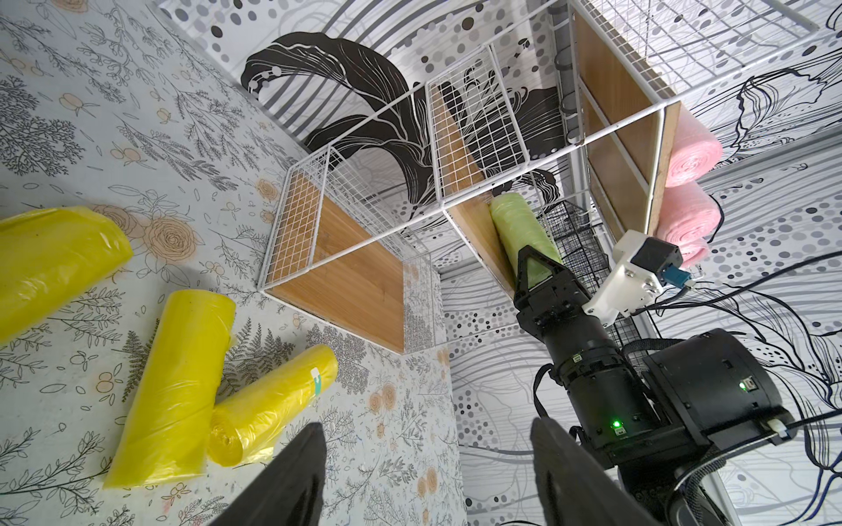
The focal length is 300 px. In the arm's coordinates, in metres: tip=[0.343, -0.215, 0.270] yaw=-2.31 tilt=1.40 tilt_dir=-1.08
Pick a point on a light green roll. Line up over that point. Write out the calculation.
Light green roll: at (519, 227)
Where the gripper would land: (56, 489)
Gap right in the image ≈ 0.198 m
Gap up in the image ≈ 0.268 m
Image right, in the arm's axes = (cos(yaw), sin(yaw)) = (cos(-2.31), sin(-2.31)) = (-0.674, -0.739)
Image up, in the arm's axes = (-sin(yaw), cos(yaw)) = (0.739, -0.674)
Move = gap right · image right + gap up · image up = 0.198 · (-0.674, -0.739) + 0.268 · (0.739, -0.674) = (0.065, -0.327) m
Goal = tip + move = (0.343, -0.215) + (0.065, -0.327) = (0.408, -0.542) m
Length of the move = √(0.065² + (-0.327)²) = 0.333 m
Already lined up (within 0.02 m)? 0.333 ≥ 0.02, so no
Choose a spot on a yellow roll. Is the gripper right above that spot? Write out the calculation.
Yellow roll: at (162, 446)
Where the gripper would land: (56, 489)
Gap right in the image ≈ 0.025 m
Gap up in the image ≈ 0.021 m
Image right, in the arm's axes = (cos(yaw), sin(yaw)) = (cos(-2.31), sin(-2.31)) = (-0.674, -0.739)
Image up, in the arm's axes = (-sin(yaw), cos(yaw)) = (0.739, -0.674)
Move = gap right · image right + gap up · image up = 0.025 · (-0.674, -0.739) + 0.021 · (0.739, -0.674) = (-0.001, -0.033) m
Goal = tip + move = (0.343, -0.215) + (-0.001, -0.033) = (0.342, -0.248) m
Length of the move = √((-0.001)² + (-0.033)²) = 0.033 m
Lined up (within 0.02 m)? 0.033 ≥ 0.02, so no
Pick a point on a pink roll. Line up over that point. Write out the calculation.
Pink roll: at (697, 148)
Where the gripper would land: (56, 489)
Gap right in the image ≈ 0.123 m
Gap up in the image ≈ 0.206 m
Image right, in the arm's axes = (cos(yaw), sin(yaw)) = (cos(-2.31), sin(-2.31)) = (-0.674, -0.739)
Image up, in the arm's axes = (-sin(yaw), cos(yaw)) = (0.739, -0.674)
Move = gap right · image right + gap up · image up = 0.123 · (-0.674, -0.739) + 0.206 · (0.739, -0.674) = (0.069, -0.230) m
Goal = tip + move = (0.343, -0.215) + (0.069, -0.230) = (0.412, -0.445) m
Length of the move = √(0.069² + (-0.230)²) = 0.240 m
Already lined up (within 0.02 m)? 0.240 ≥ 0.02, so no
